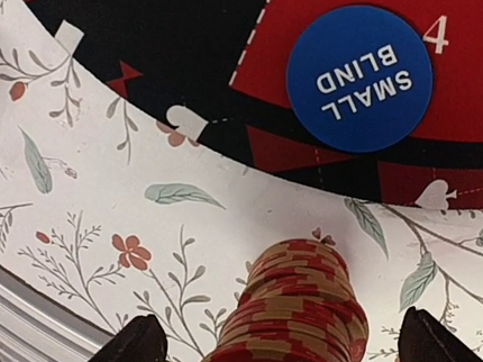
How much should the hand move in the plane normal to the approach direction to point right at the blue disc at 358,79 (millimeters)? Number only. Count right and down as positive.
26, -53

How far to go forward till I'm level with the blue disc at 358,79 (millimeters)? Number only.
55

